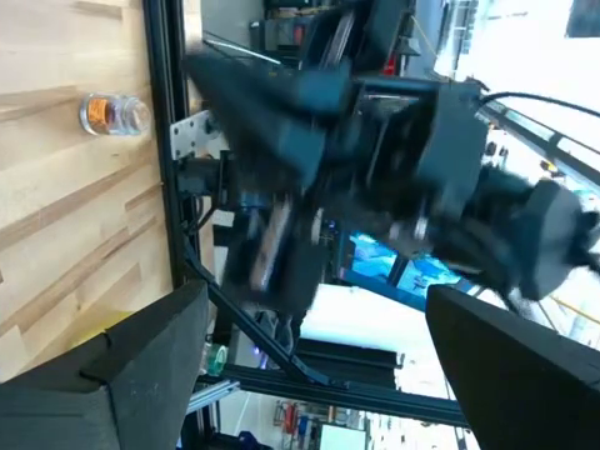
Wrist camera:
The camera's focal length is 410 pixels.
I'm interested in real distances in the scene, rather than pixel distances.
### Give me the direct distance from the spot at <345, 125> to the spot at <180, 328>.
roughly 157 mm

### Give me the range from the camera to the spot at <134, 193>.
roughly 515 mm

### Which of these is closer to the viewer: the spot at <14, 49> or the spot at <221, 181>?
the spot at <14, 49>

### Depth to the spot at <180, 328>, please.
roughly 84 mm

